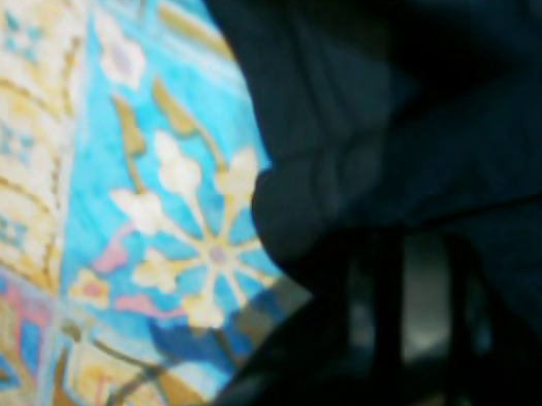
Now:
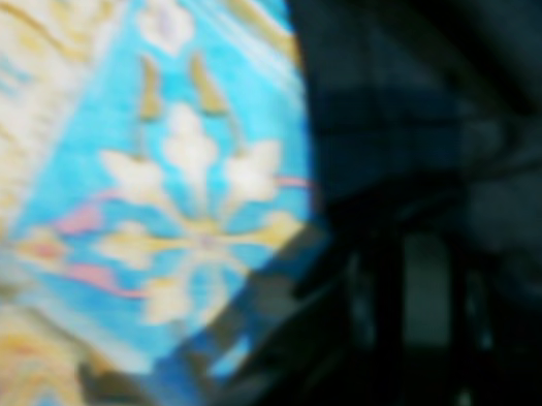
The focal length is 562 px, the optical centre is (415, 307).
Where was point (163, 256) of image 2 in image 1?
[184, 276]
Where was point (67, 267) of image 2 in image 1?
[113, 300]
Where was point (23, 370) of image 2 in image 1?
[107, 394]
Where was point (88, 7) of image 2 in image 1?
[55, 62]
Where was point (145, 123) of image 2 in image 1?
[133, 158]
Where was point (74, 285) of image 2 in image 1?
[123, 315]
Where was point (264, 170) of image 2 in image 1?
[247, 178]
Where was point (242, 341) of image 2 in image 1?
hidden
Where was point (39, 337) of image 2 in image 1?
[110, 365]
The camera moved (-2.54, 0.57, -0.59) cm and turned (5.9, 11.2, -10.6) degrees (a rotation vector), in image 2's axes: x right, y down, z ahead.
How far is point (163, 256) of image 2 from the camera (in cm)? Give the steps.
In image 1: (184, 276)
Lens distortion: small
With the camera's turn undone = (184, 276) rotated by (-5.9, -11.2, 10.6) degrees = (50, 276)
Disparity in x = 50 - 163 = -113 px
Pixels from centre = 50 - 415 = -365 px
Depth = (focal length × move right - pixels from centre × move ahead) / disparity = (562 × (-2.54) - (-365) × (-0.59)) / (-113) = (-1427.48 - 215.35) / (-113) = -1642.83 / (-113) = 14.5 cm
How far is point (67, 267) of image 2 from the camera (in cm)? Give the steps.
In image 1: (113, 300)
Lens distortion: small
With the camera's turn undone = (113, 300) rotated by (-5.9, -11.2, 10.6) degrees = (-44, 287)
Disparity in x = -44 - 67 = -111 px
Pixels from centre = -44 - 415 = -459 px
Depth = (focal length × move right - pixels from centre × move ahead) / disparity = (562 × (-2.54) - (-459) × (-0.59)) / (-111) = (-1427.48 - 270.81) / (-111) = -1698.29 / (-111) = 15.3 cm
